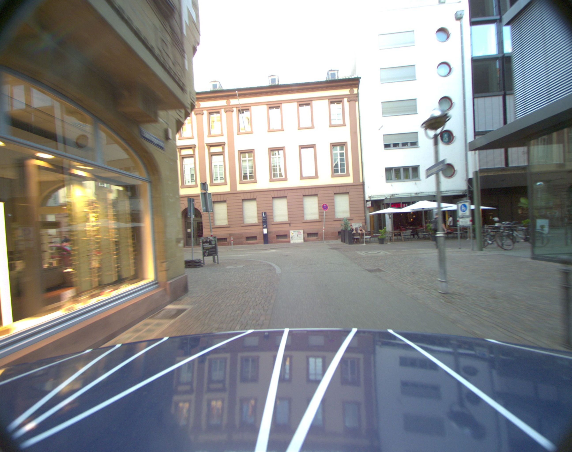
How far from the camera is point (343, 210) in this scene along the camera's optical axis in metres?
17.7

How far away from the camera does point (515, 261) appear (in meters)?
6.63

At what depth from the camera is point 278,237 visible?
17859 millimetres

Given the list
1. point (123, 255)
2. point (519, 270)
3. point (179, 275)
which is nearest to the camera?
point (123, 255)

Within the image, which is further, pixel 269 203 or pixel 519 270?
pixel 269 203

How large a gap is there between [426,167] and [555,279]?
48.9 ft

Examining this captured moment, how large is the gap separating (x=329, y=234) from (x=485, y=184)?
41.5ft

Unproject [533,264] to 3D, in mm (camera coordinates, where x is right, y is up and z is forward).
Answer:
(7458, -1085, 6076)

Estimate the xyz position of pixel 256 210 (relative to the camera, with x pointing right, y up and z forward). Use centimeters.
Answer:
(-272, 157, 1803)

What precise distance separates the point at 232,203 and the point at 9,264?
1582 cm

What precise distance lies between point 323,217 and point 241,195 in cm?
747

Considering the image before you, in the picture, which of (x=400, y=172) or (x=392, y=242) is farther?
(x=400, y=172)

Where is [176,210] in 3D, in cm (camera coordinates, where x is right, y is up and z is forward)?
(-259, 41, 472)

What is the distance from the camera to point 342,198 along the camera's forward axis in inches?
695

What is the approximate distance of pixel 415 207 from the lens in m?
14.6

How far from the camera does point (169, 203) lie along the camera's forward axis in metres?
4.44

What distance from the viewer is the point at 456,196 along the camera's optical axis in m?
18.2

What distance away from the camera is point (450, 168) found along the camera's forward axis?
1736 cm

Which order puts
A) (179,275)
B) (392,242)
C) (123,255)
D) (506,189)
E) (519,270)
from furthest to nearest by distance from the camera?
(506,189) > (392,242) > (519,270) > (179,275) > (123,255)

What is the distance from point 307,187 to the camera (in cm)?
1747

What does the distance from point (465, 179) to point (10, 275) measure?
23810mm

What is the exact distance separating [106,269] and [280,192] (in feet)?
49.3

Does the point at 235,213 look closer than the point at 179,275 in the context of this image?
No
